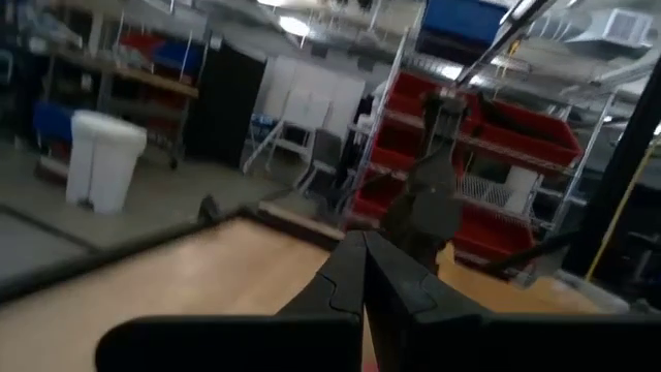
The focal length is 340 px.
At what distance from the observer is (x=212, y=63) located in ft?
13.727

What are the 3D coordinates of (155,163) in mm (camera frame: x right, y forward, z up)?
(-2089, 3921, 297)

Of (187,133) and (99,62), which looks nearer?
(99,62)

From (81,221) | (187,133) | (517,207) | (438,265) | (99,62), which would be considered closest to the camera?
(438,265)

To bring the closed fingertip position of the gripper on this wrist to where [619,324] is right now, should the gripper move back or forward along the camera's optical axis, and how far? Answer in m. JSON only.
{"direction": "back", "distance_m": 0.074}

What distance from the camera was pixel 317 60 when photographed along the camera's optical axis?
521.5cm

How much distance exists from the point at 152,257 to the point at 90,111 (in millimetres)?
3138

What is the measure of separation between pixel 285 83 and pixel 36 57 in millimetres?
2862

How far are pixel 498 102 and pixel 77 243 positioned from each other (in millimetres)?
2575

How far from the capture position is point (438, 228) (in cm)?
41.8

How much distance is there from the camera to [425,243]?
1.502 ft

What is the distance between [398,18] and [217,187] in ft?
10.223

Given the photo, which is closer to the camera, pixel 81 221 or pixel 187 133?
pixel 81 221

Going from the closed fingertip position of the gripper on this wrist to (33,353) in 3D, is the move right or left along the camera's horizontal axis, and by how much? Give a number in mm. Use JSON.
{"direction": "left", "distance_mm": 277}

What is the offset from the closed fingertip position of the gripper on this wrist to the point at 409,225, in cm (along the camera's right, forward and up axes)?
(9.2, 33.4, -3.0)

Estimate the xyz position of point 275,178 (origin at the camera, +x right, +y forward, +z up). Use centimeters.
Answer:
(-87.2, 509.1, 16.3)

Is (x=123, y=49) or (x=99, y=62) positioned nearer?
(x=99, y=62)

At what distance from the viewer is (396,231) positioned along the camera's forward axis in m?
0.712

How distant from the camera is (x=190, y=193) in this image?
330.7cm

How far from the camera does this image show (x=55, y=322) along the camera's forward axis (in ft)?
1.102

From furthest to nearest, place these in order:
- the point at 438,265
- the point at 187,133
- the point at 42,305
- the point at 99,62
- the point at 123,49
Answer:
the point at 187,133 > the point at 123,49 > the point at 99,62 > the point at 438,265 > the point at 42,305

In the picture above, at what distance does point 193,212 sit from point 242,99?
2226 mm

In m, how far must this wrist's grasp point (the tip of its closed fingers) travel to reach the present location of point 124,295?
0.416

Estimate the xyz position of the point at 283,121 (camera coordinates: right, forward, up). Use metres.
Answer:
(-0.740, 5.042, 1.017)

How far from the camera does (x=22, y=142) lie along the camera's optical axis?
9.849ft

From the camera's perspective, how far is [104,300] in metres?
0.390

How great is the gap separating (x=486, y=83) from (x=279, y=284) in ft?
12.437
